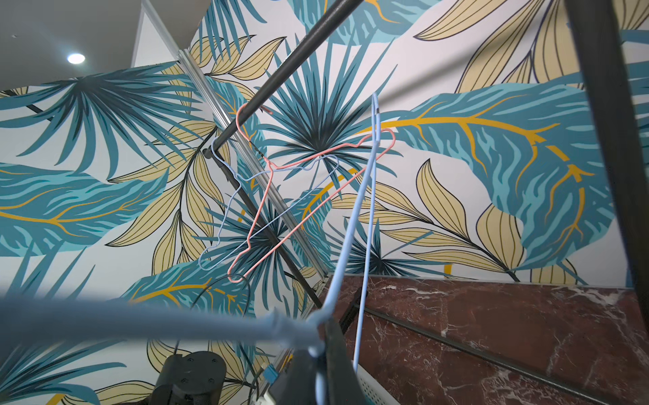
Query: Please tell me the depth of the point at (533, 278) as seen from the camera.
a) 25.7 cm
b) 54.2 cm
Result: b) 54.2 cm
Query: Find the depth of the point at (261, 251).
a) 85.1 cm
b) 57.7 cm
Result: a) 85.1 cm
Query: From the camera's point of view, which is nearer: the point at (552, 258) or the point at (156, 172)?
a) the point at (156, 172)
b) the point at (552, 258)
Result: b) the point at (552, 258)
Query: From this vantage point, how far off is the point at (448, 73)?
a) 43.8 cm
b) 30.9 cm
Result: a) 43.8 cm
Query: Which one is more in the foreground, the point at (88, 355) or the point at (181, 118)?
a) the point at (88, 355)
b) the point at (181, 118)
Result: a) the point at (88, 355)
